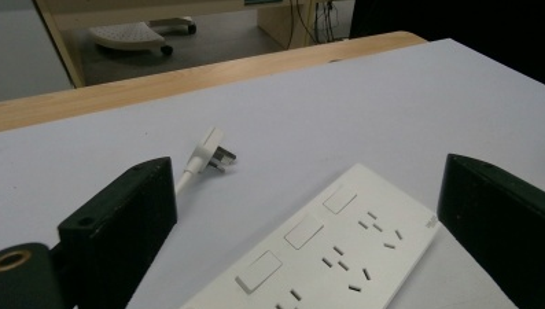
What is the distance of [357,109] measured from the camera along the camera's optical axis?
1.241 feet

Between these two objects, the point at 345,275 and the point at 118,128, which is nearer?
the point at 345,275

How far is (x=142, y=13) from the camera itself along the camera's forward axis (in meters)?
1.255

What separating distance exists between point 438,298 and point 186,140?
0.262 metres

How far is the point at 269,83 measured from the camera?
0.409 meters

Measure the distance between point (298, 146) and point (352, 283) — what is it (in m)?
0.159

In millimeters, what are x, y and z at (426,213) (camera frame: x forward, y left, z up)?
(237, -123, -47)

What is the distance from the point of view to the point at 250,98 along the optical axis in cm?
37.9

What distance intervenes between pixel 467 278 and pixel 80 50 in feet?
6.872

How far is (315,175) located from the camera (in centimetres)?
29.2

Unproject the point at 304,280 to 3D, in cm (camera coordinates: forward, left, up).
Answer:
(19.1, -2.0, -8.1)

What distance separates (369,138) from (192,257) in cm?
22.6

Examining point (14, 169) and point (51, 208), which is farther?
point (14, 169)

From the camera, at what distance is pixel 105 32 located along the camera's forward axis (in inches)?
66.17

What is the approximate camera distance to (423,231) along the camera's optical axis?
0.735 ft

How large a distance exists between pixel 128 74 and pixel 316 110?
4.975 ft

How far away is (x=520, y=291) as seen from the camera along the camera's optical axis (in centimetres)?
6.9

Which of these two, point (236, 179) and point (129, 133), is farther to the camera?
point (129, 133)

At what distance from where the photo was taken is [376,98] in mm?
399

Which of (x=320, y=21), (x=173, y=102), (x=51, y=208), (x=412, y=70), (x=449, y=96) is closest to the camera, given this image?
(x=51, y=208)

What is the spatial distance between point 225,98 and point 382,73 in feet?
0.801

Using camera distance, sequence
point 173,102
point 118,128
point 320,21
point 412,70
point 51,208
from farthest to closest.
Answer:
1. point 320,21
2. point 412,70
3. point 173,102
4. point 118,128
5. point 51,208

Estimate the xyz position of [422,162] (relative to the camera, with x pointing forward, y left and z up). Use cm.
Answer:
(31.5, -16.0, -0.9)
